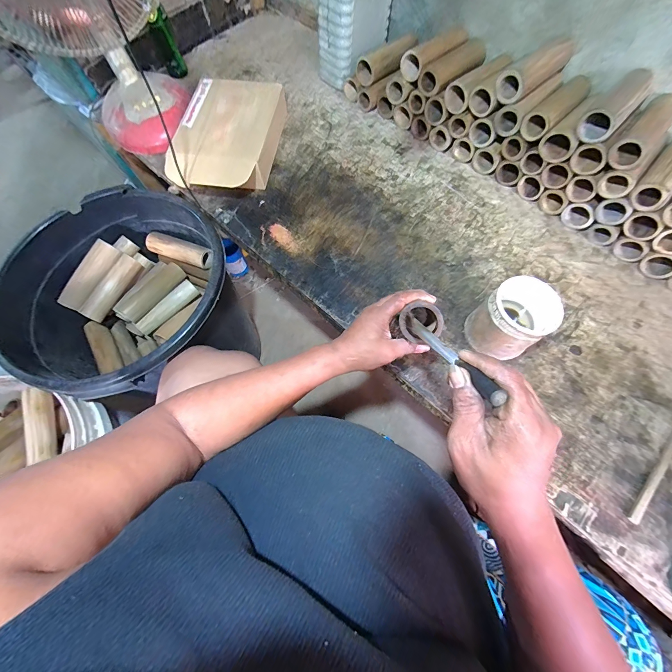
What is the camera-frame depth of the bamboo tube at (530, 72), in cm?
60.9
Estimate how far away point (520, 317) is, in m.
0.47
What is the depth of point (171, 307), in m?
0.83
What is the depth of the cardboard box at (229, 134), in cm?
73.1
